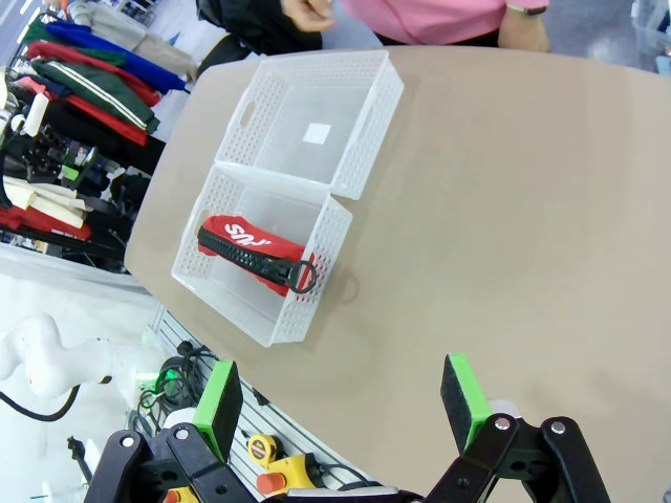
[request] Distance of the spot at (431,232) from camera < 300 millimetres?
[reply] no
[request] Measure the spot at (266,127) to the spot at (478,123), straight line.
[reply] about 397 millimetres
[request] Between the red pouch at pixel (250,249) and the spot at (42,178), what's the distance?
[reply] about 440 millimetres
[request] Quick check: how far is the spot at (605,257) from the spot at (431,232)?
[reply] about 208 millimetres
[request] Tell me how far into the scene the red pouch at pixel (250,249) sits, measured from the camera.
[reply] about 484 millimetres
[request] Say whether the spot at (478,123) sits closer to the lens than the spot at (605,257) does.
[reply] no
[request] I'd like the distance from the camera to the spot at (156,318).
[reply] about 1035 millimetres
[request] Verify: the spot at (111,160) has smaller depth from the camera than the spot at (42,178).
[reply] no
